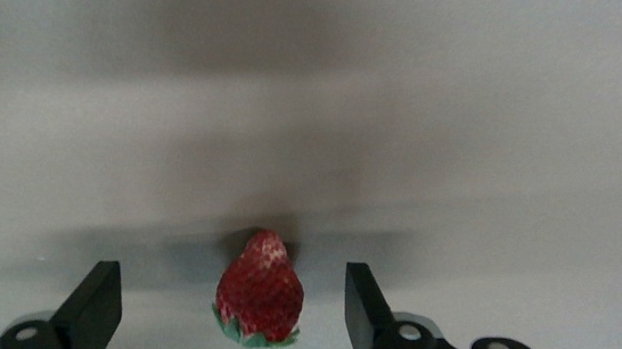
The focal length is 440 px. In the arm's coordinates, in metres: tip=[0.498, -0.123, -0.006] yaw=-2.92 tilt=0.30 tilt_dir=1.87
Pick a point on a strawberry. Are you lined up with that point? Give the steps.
Strawberry: pixel (259, 305)
Spot straight below the gripper: (233, 277)
Gap right in the picture ≈ 0.010 m
Gap up in the picture ≈ 0.011 m, ignoring height (the point only appears below the landing spot because of the viewpoint)
Picture right, in the arm's axes = (cos(yaw), sin(yaw)) = (cos(-2.92), sin(-2.92)) = (-0.976, -0.220)
Picture up, in the arm's axes = (-sin(yaw), cos(yaw)) = (0.220, -0.976)
Move = gap right × picture right + gap up × picture up = 0.010 × (-0.976, -0.220) + 0.011 × (0.220, -0.976) = (-0.007, -0.013) m
New position = tip + move = (0.498, -0.123) + (-0.007, -0.013) = (0.491, -0.136) m
Length of the move = √((-0.007)² + (-0.013)²) = 0.015 m
Lined up (within 0.02 m)? 0.015 < 0.02, so yes
